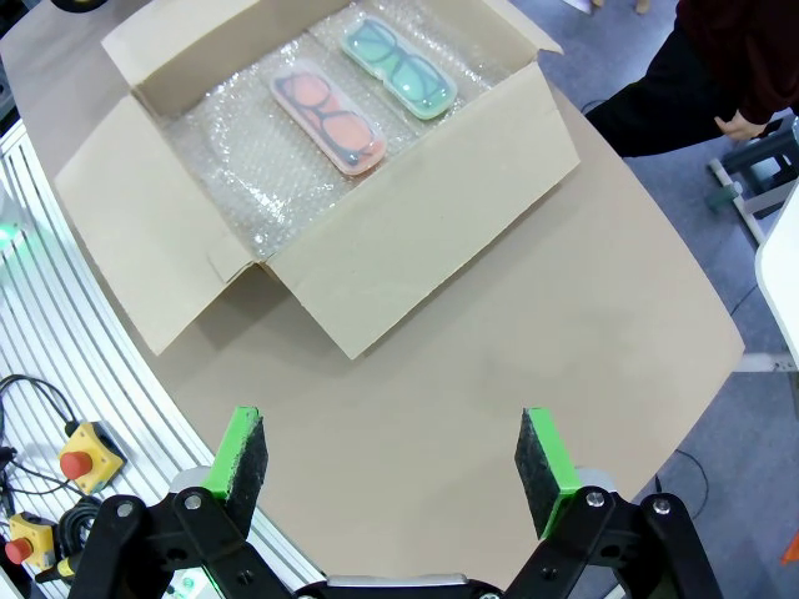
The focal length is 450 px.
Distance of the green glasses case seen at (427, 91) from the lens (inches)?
18.5
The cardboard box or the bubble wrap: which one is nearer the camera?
cardboard box
